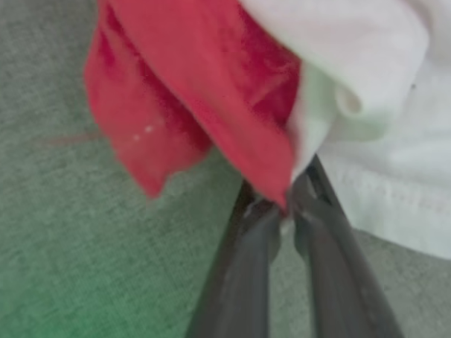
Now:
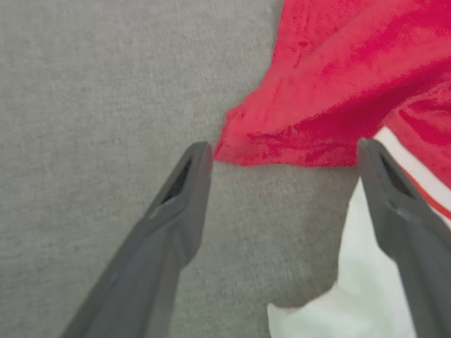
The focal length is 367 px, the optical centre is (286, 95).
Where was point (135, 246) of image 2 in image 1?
on the gripper
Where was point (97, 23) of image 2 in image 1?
out of view
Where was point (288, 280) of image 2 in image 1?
out of view
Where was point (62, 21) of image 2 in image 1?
out of view
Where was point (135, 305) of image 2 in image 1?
on the gripper
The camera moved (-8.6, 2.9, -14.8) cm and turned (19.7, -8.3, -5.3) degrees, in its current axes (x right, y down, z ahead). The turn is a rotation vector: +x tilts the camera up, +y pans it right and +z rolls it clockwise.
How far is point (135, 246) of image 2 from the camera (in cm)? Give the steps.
Match in image 1: it moves with the camera, so can't triangulate
Depth by eye ≈ 6.7 cm
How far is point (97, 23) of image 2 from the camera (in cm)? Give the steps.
Match in image 1: out of view, so can't triangulate
Depth by eye ≈ 23.2 cm
